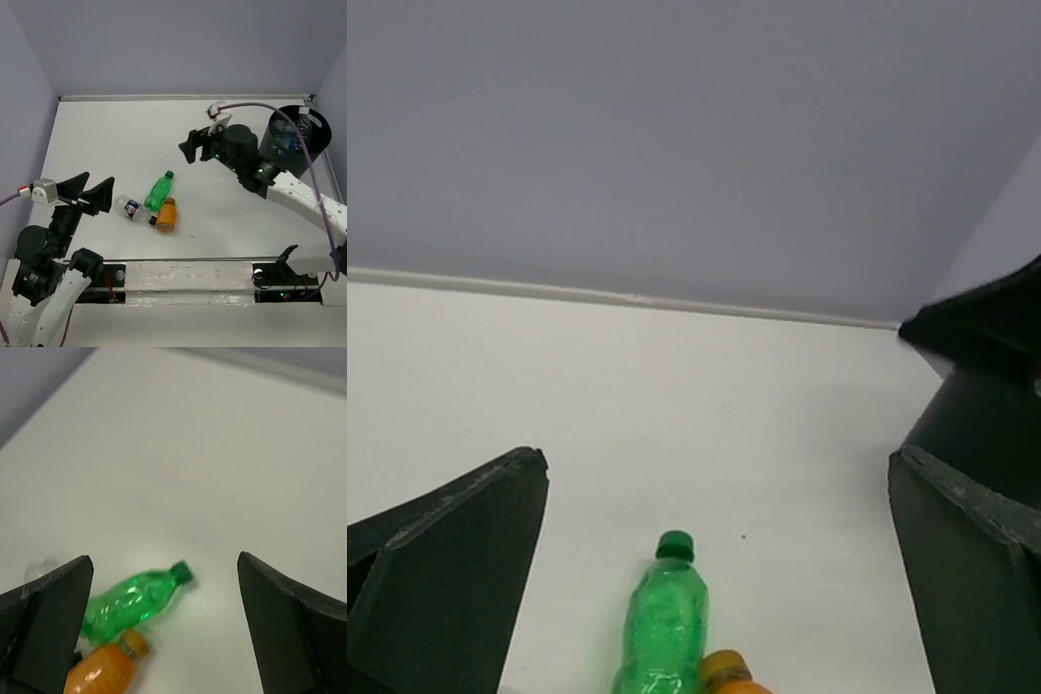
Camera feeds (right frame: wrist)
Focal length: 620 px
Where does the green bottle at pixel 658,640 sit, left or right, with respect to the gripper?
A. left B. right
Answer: A.
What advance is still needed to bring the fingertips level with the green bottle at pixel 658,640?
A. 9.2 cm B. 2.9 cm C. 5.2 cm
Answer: C.
